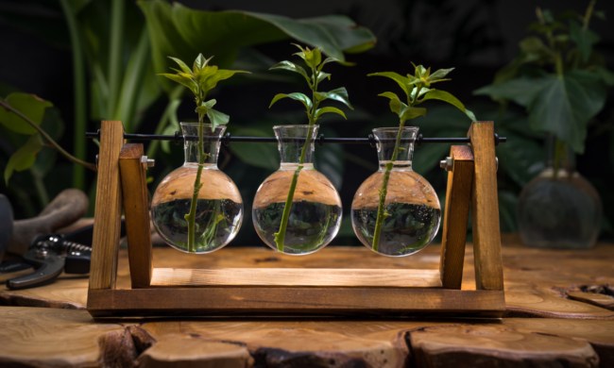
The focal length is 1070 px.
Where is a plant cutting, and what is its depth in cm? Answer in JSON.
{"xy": [303, 159], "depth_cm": 76.3}
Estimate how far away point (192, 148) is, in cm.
76.7
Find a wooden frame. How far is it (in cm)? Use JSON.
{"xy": [285, 279], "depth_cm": 78.0}
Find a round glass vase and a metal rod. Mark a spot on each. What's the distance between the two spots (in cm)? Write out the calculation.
Round glass vase: pixel (208, 197), depth ~ 75.0 cm
Metal rod: pixel (317, 140), depth ~ 78.7 cm
Difference in the image plane ~ 8.8 cm
Depth difference = 78.7 - 75.0 = 3.7 cm
Straight-line distance = sqrt(difference in the image plane**2 + depth difference**2) = sqrt(8.8**2 + 3.7**2) = 9.5 cm
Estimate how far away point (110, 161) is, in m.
0.754
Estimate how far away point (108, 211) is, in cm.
75.0
